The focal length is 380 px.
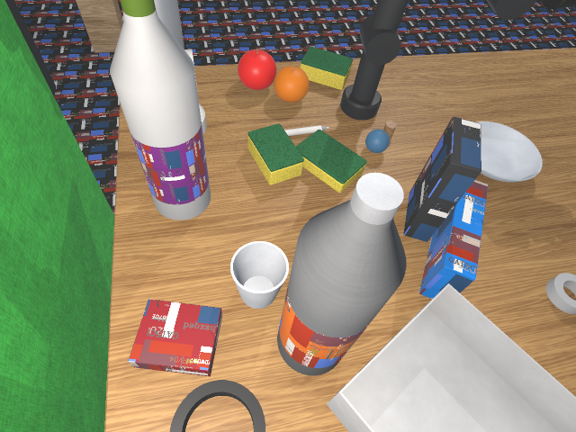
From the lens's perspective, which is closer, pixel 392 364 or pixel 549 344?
pixel 392 364

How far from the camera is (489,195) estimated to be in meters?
0.660

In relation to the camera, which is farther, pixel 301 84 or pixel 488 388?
pixel 301 84

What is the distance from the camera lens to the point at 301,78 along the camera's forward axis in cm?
71.0

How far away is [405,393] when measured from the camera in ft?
1.503

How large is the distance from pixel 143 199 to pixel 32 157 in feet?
0.815

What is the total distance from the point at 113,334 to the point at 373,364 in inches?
12.96

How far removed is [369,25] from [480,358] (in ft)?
1.757

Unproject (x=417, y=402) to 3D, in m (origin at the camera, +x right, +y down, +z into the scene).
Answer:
(0.156, 0.226, 0.454)

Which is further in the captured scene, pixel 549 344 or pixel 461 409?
pixel 549 344

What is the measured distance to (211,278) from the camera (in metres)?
0.525

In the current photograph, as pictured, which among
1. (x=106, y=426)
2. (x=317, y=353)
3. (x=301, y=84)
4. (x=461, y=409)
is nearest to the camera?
(x=317, y=353)

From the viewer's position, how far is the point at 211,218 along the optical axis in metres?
0.582

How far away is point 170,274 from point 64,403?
0.368 m

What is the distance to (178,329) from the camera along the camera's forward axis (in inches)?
17.78

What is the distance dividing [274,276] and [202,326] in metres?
0.114

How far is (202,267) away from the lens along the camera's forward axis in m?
0.533

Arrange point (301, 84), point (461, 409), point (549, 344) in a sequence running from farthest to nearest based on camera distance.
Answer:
point (301, 84), point (549, 344), point (461, 409)

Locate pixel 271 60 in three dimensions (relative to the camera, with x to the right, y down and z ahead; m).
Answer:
(-0.032, -0.300, 0.726)

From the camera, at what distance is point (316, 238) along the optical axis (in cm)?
27.6

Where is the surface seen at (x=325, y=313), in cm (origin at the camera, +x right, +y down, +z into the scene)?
(3.0, 7.7, 29.8)

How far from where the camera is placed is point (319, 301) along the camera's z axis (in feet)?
0.947

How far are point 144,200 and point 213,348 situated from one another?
0.881ft
